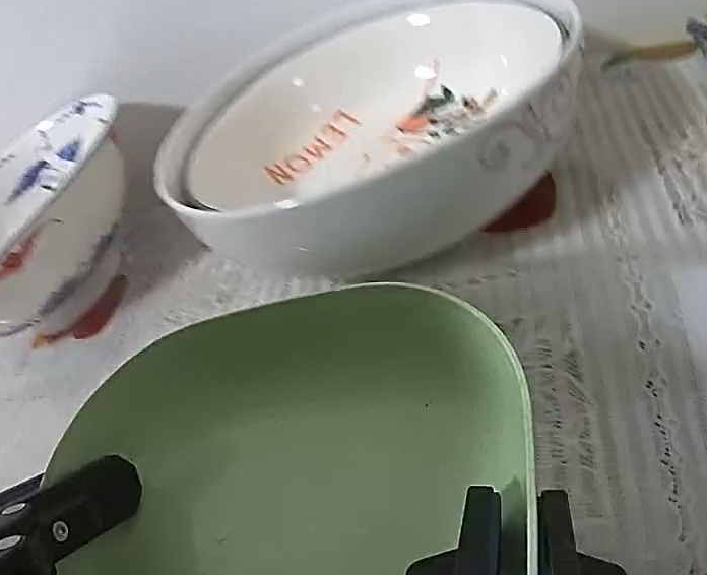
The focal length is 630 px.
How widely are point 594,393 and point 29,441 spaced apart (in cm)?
28.2

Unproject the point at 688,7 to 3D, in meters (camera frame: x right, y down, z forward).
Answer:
(0.185, -0.173, 0.307)

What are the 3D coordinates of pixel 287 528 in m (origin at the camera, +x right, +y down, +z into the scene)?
(-0.019, 0.061, 0.154)

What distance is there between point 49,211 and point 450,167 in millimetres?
207

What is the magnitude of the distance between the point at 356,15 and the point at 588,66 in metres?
0.14

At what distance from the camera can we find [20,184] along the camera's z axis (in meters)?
0.41

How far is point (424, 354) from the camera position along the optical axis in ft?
0.52

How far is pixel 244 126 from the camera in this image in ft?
1.06

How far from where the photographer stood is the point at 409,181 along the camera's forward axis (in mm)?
196

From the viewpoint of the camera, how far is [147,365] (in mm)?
181

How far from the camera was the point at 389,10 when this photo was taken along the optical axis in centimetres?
33.0

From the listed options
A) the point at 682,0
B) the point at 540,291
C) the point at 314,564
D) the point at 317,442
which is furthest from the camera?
the point at 682,0

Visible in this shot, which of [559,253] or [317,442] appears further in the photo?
[559,253]

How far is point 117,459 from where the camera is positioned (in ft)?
0.56

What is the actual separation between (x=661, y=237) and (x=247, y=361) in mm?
158

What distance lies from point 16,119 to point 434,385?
41.8 cm

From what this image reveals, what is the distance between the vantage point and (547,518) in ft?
0.32

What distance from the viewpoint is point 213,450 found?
0.18 m

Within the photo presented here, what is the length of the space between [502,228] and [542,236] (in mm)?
19

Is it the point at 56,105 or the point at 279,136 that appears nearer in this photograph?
the point at 279,136

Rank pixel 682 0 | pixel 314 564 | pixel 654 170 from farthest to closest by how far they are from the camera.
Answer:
pixel 682 0 > pixel 654 170 > pixel 314 564

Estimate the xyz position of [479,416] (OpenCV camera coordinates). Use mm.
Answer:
(30, 31, 146)

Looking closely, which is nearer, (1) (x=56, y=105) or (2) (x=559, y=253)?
(2) (x=559, y=253)
